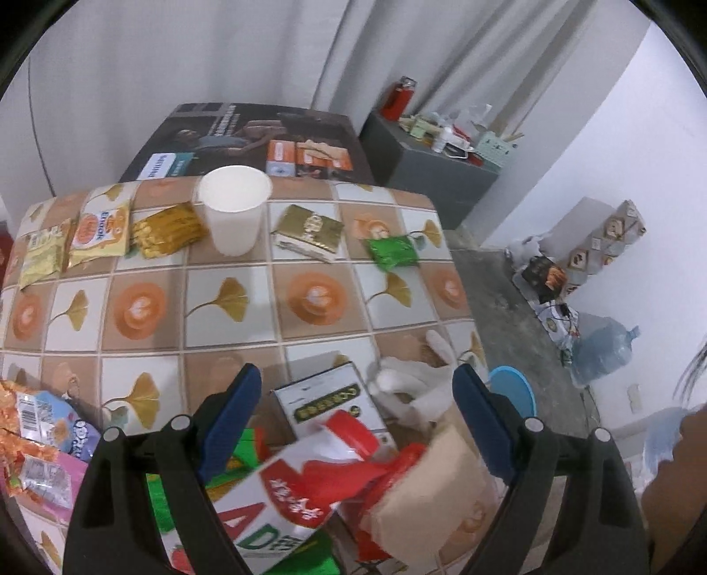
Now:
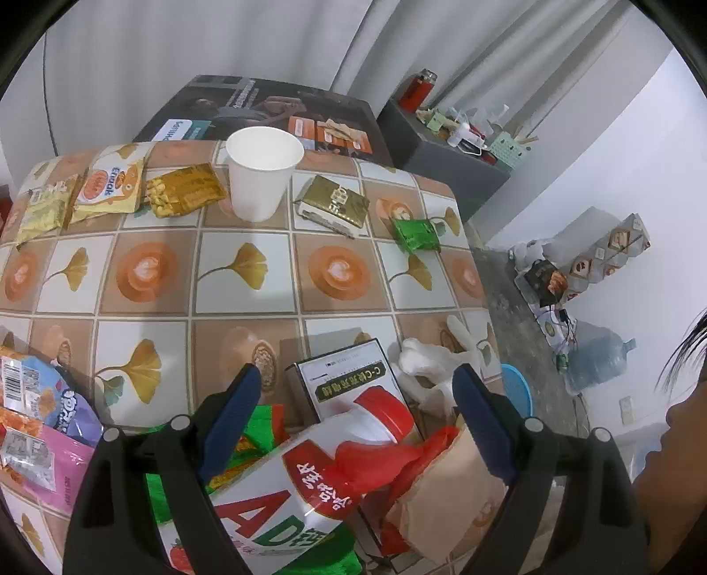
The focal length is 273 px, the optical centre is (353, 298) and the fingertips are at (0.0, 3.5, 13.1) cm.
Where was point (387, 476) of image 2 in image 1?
[350, 491]
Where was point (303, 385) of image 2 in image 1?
[281, 409]
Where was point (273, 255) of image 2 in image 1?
[253, 287]
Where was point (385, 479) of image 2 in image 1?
[348, 494]
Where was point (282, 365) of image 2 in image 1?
[265, 390]
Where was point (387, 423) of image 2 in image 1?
[351, 444]
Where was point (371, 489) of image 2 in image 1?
[340, 501]
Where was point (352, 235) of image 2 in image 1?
[328, 260]
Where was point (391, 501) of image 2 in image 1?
[362, 512]
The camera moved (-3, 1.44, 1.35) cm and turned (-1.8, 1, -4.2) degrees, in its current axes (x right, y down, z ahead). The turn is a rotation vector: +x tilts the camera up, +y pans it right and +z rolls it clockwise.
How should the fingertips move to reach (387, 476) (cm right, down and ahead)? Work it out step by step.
Match in image 1: (350, 491)
Lens distortion: too large to triangulate
Depth ≈ 11.8 cm
Right of the camera ≈ 1.7 cm
Down from the camera ≈ 9.1 cm
Offset = (right, down, depth) - fingertips = (1.7, 9.1, 11.8) - (0.0, 3.5, 13.1) = (1.7, 5.6, -1.3) cm
Between the fingers? no
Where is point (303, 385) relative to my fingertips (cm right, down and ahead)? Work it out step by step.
Match in image 1: (281, 409)
Lens distortion: too large to triangulate
Depth ≈ 18.3 cm
Right of the camera ≈ -3.5 cm
Down from the camera ≈ 6.1 cm
Offset = (right, down, depth) - fingertips = (-3.5, 6.1, 18.3) - (0.0, 3.5, 13.1) = (-3.5, 2.6, 5.2) cm
Between the fingers? no
